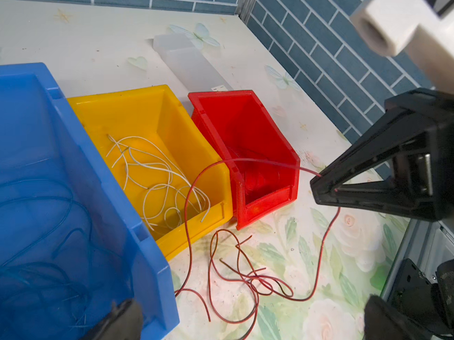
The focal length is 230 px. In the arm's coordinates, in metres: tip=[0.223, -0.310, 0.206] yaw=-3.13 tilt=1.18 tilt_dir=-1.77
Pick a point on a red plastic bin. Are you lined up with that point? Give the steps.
Red plastic bin: at (232, 119)
Where the gripper would land if it went straight down: (165, 336)
Offset right in the picture ≈ 0.042 m
Offset up in the picture ≈ 0.285 m
Picture right, in the arm's axes = (cos(yaw), sin(yaw)) = (cos(-3.13), sin(-3.13)) = (-1.000, -0.012)
Picture up, in the arm's axes = (-sin(yaw), cos(yaw)) = (0.012, -1.000)
Move = offset right * picture right + offset up * picture up = 0.042 * (-1.000, -0.012) + 0.285 * (0.012, -1.000) = (-0.039, -0.286) m
New position = tip + move = (0.223, -0.310) + (-0.039, -0.286) = (0.184, -0.596) m
Distance to move = sqrt((-0.039)^2 + (-0.286)^2) = 0.289 m
Lined up (within 0.02 m)? 0.289 >= 0.02, so no
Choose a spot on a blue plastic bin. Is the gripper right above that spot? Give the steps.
Blue plastic bin: at (6, 132)
Where the gripper would land if it went straight down: (165, 336)
Offset right in the picture ≈ -0.180 m
Offset up in the picture ≈ 0.137 m
Picture right, in the arm's axes = (cos(yaw), sin(yaw)) = (cos(-3.13), sin(-3.13)) = (-1.000, -0.012)
Picture up, in the arm's axes = (-sin(yaw), cos(yaw)) = (0.012, -1.000)
Move = offset right * picture right + offset up * picture up = -0.180 * (-1.000, -0.012) + 0.137 * (0.012, -1.000) = (0.182, -0.135) m
New position = tip + move = (0.223, -0.310) + (0.182, -0.135) = (0.405, -0.445) m
Distance to move = sqrt(0.182^2 + (-0.135)^2) = 0.227 m
Lined up (within 0.02 m)? 0.227 >= 0.02, so no
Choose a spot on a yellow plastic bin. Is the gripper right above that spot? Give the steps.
Yellow plastic bin: at (146, 113)
Where the gripper would land if it went straight down: (165, 336)
Offset right in the picture ≈ -0.079 m
Offset up in the picture ≈ 0.220 m
Picture right, in the arm's axes = (cos(yaw), sin(yaw)) = (cos(-3.13), sin(-3.13)) = (-1.000, -0.012)
Picture up, in the arm's axes = (-sin(yaw), cos(yaw)) = (0.012, -1.000)
Move = offset right * picture right + offset up * picture up = -0.079 * (-1.000, -0.012) + 0.220 * (0.012, -1.000) = (0.082, -0.219) m
New position = tip + move = (0.223, -0.310) + (0.082, -0.219) = (0.305, -0.529) m
Distance to move = sqrt(0.082^2 + (-0.219)^2) = 0.234 m
Lined up (within 0.02 m)? 0.234 >= 0.02, so no
